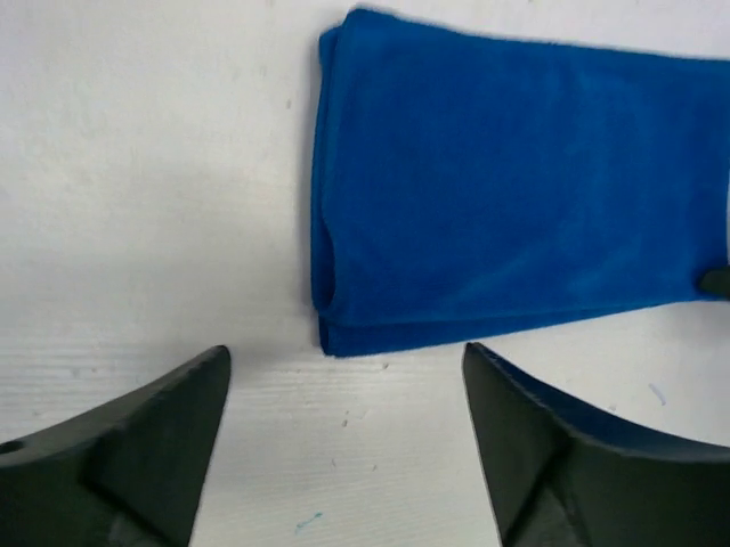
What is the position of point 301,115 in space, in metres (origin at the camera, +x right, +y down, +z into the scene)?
(-0.034, -0.077, 0.210)

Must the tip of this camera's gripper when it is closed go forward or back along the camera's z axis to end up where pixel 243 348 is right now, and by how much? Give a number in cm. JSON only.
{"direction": "forward", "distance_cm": 6.0}

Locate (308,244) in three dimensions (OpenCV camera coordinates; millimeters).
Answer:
(-31, -16, 216)

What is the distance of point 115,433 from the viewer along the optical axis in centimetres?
7.9

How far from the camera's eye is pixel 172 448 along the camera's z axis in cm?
9.7

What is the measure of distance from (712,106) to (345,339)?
30.3 centimetres

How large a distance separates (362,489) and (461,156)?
7.27 inches

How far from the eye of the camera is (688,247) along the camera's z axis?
0.299 meters

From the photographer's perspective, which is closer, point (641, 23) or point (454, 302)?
point (454, 302)

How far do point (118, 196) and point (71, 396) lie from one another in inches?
3.37

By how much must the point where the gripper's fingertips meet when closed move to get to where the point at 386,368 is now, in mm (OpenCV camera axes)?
(15, 24, 88)

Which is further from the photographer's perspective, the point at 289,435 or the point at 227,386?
the point at 289,435

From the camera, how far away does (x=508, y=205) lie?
244mm

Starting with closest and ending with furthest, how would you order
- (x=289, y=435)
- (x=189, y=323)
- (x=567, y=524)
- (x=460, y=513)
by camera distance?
(x=567, y=524), (x=189, y=323), (x=289, y=435), (x=460, y=513)

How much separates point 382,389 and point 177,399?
0.147 metres

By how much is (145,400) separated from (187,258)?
0.364 ft

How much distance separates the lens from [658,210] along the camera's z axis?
0.290m

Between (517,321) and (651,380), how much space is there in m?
0.139

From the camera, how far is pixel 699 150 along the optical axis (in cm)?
30.3

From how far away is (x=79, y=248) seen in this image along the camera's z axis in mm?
181

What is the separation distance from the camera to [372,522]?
240mm

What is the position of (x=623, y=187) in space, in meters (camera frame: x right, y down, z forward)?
(0.158, -0.057, 0.278)

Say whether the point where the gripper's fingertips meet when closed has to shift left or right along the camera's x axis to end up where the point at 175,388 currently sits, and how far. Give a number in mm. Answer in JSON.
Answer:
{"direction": "left", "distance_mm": 38}

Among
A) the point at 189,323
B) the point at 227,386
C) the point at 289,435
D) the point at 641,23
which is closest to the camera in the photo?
the point at 227,386

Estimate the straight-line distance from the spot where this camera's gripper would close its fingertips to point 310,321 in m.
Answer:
0.074

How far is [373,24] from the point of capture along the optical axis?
21.6 centimetres

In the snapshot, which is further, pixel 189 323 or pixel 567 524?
pixel 189 323
